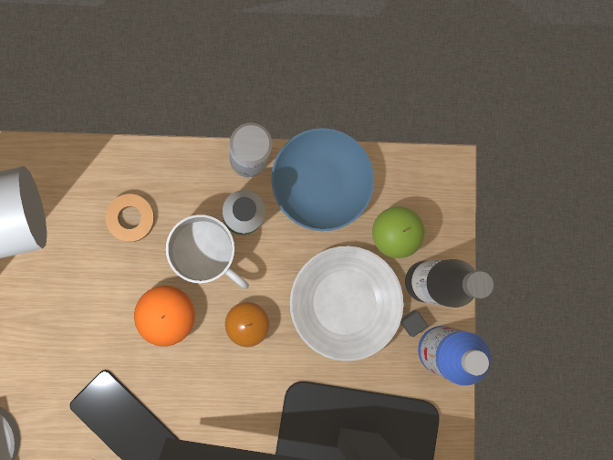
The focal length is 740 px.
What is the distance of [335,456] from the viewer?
1.035 meters

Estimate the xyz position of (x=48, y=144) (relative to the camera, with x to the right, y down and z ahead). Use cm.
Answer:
(-36.1, -12.0, 102.7)

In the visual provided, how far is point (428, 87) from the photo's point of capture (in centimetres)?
204.2

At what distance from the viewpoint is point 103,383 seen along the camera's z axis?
1.009 meters

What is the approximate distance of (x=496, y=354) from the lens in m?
2.022

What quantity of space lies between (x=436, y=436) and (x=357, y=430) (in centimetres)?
11.3

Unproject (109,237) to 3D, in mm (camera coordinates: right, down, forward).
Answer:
(-276, 11, 1029)

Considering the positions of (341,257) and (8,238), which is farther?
(341,257)

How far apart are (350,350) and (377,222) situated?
182 millimetres

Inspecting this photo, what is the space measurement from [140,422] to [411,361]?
38.8 cm

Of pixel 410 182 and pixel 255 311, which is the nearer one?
pixel 255 311

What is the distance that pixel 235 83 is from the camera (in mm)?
1988

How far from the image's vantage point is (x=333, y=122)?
2.010 metres

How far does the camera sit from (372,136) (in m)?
2.019

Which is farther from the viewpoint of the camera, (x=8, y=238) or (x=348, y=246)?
(x=348, y=246)

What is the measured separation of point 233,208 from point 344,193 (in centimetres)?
20.1

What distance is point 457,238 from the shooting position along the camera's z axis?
1080 millimetres
